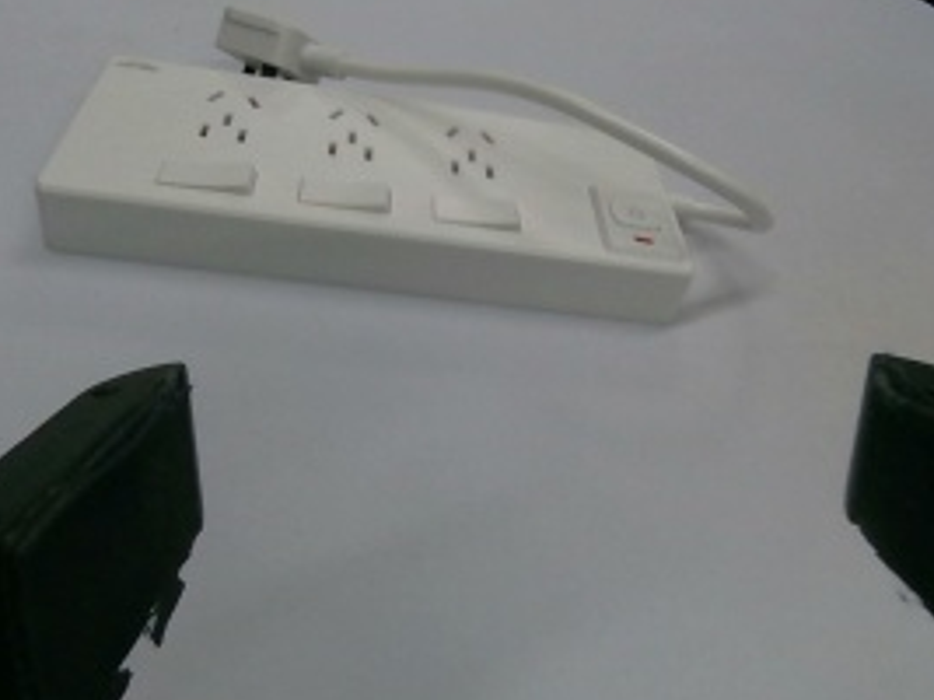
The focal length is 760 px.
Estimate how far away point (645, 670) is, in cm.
18.4
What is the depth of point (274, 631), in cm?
17.4
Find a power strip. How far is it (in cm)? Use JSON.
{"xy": [218, 169], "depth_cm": 24.5}
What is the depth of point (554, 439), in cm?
22.8
